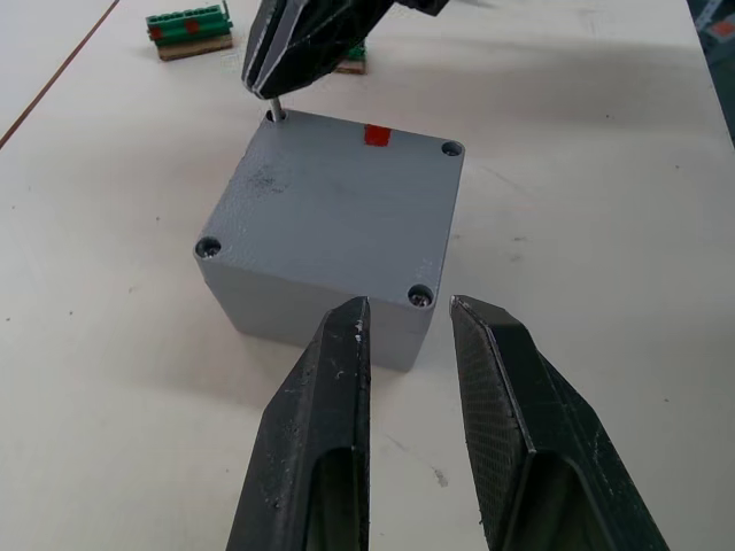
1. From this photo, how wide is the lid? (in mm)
Something like 74 millimeters.
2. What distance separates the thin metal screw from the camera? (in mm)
I'd estimate 164 millimeters.
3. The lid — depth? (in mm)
About 148 millimeters.
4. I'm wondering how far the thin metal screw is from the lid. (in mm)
They're about 44 millimeters apart.
